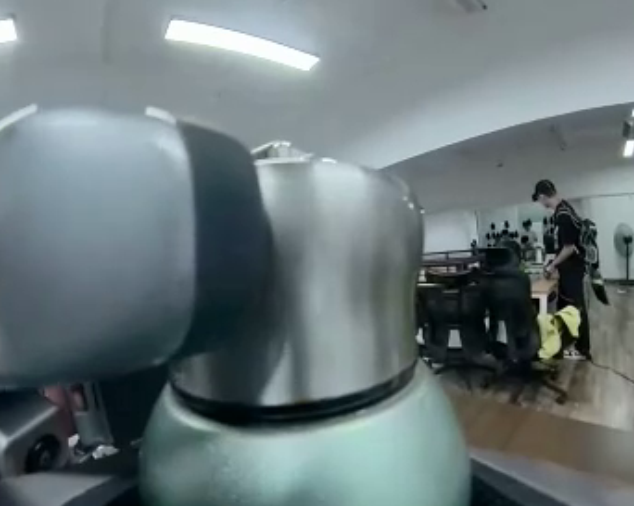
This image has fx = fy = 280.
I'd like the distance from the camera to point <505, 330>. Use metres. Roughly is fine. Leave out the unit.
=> 1.61
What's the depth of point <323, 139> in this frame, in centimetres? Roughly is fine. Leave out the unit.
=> 389
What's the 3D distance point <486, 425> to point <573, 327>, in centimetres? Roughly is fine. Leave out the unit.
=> 148
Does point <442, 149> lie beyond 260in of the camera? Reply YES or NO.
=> NO
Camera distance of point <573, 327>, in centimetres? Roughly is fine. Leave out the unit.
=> 134
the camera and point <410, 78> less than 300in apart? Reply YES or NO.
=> YES
